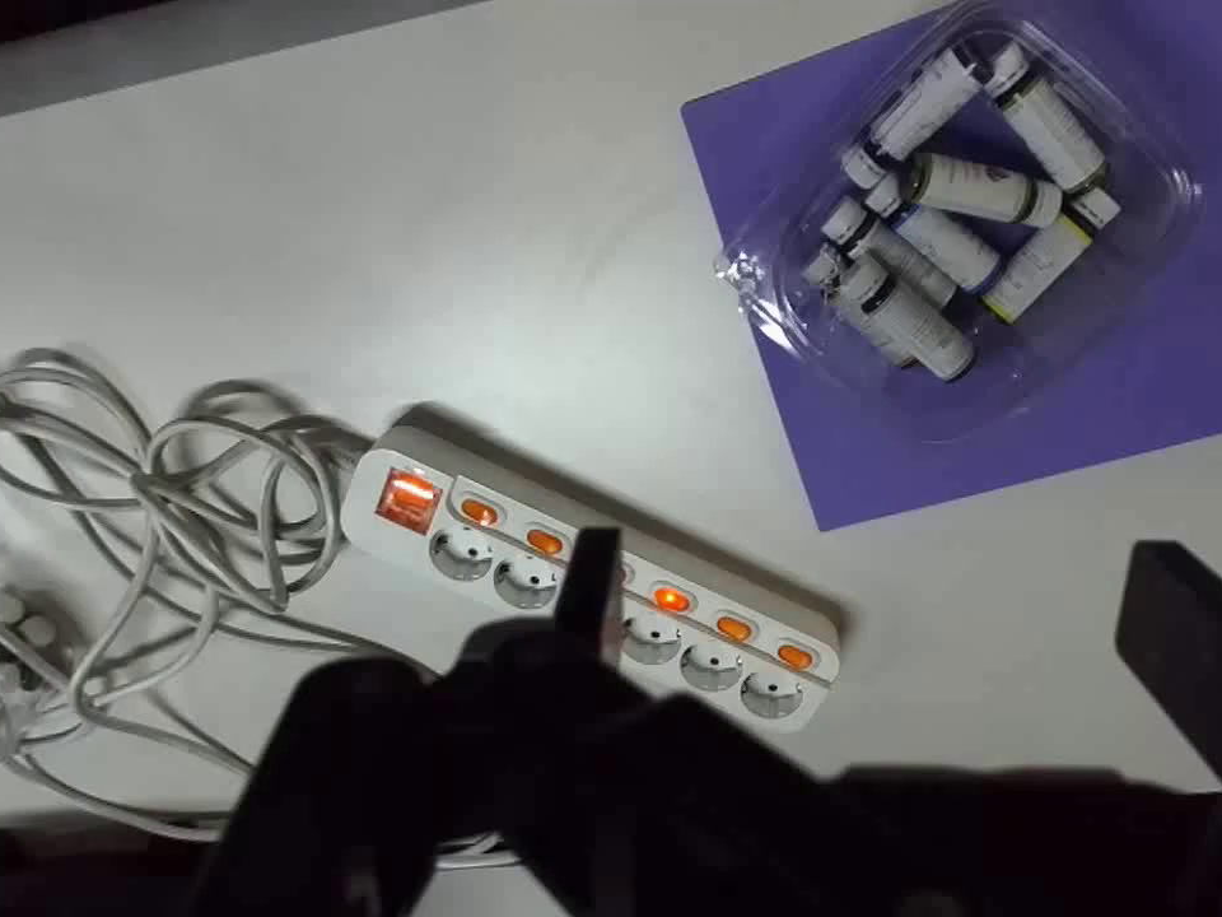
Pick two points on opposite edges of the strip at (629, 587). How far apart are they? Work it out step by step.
Actual size ≈ 31.5 cm
Edge pixels: (362, 458), (834, 686)
Apparent size = √((834 - 362)² + (686 - 458)²) = 524 px
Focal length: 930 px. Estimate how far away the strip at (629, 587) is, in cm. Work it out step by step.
Distance = focal length · actual size / apparent size = 930 · 31.5 / 524 = 55.9 cm
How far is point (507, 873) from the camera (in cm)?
71.3
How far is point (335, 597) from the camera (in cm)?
63.5
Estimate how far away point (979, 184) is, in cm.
44.4
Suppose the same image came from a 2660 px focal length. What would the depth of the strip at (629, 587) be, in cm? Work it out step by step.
Distance = focal length · actual size / apparent size = 2660 · 31.5 / 524 = 159.9 cm
